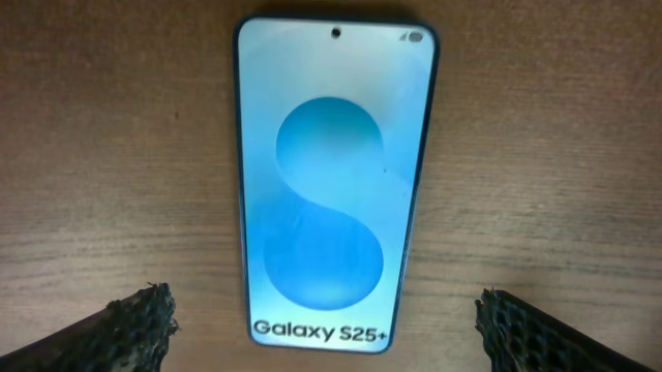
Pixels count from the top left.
The camera is separated from the spot at pixel (x=123, y=274) by 171 mm.
The camera is separated from the spot at pixel (x=608, y=91) by 134 mm.
The spot at pixel (x=157, y=192) sits 154 mm from the camera.
